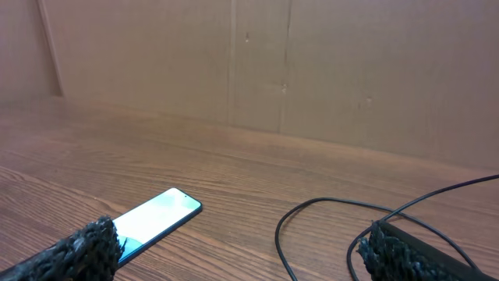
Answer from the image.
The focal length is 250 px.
gap between jaw tips and the phone at pixel x=144, y=225 in centimeters?

29.7 cm

